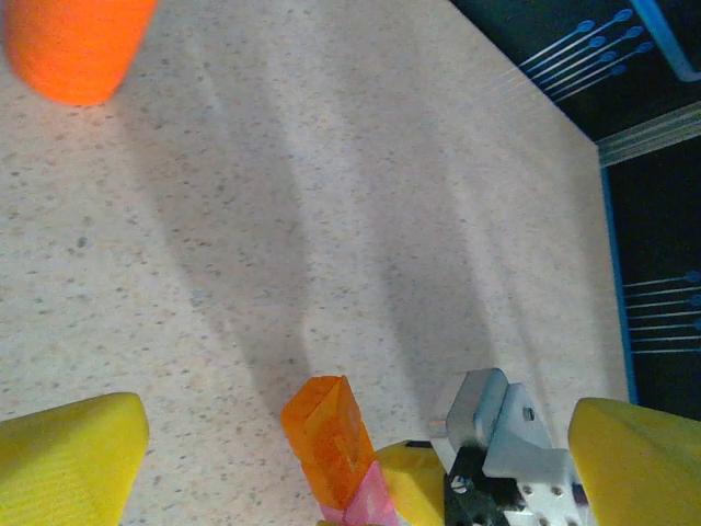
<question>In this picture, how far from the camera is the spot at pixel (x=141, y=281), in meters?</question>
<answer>That's 0.227 m.</answer>
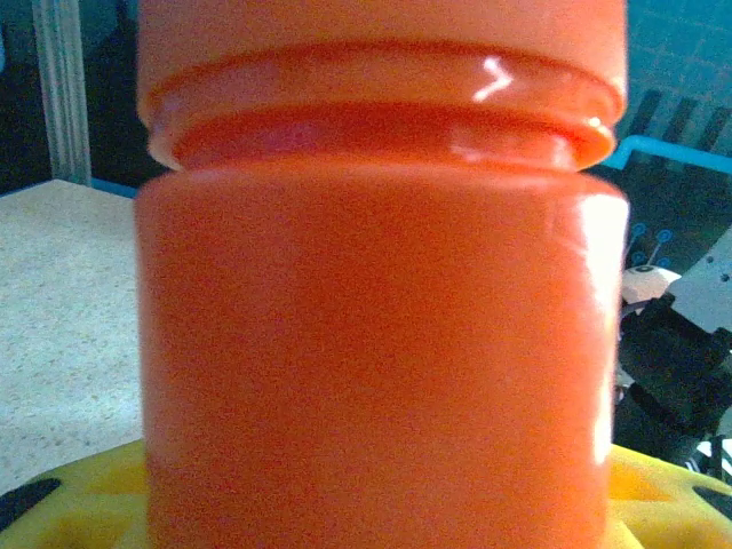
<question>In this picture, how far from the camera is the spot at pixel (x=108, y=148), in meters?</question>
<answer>That's 0.689 m.</answer>
